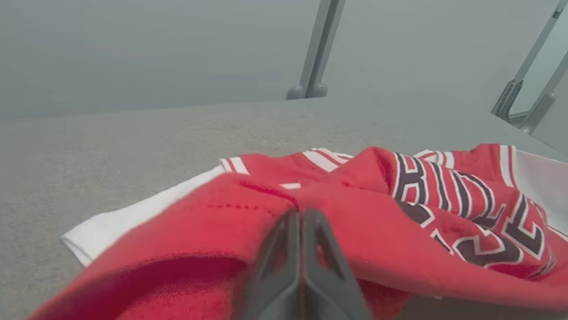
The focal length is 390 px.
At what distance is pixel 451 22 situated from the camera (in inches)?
39.08

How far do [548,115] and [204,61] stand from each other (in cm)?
127.4

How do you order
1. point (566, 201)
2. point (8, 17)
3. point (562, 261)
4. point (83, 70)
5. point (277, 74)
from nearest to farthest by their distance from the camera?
point (562, 261) < point (566, 201) < point (8, 17) < point (83, 70) < point (277, 74)

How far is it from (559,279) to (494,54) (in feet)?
3.694

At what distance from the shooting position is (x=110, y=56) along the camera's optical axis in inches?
23.20

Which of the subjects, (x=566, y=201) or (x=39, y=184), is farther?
(x=566, y=201)

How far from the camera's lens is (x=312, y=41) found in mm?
786

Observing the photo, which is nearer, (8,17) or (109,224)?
(109,224)

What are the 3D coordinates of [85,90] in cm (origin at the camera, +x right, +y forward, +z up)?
(-29.9, 59.8, 10.4)

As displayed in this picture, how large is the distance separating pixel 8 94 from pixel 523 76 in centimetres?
151.1

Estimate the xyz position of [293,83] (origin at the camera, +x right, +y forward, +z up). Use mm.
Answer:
(19, 822, 161)

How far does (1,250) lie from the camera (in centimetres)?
21.1

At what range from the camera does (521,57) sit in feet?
4.320

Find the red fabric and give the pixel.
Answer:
(182, 270)

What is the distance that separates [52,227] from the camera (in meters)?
0.230

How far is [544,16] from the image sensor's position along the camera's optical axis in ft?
4.037

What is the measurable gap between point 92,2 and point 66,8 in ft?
0.108

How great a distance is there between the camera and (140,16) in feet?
1.901
